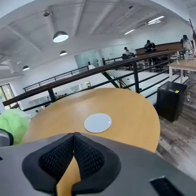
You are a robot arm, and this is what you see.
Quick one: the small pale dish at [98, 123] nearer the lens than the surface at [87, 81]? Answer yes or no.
yes

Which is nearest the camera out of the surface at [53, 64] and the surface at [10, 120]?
the surface at [10, 120]

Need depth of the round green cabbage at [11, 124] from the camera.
8.3 centimeters

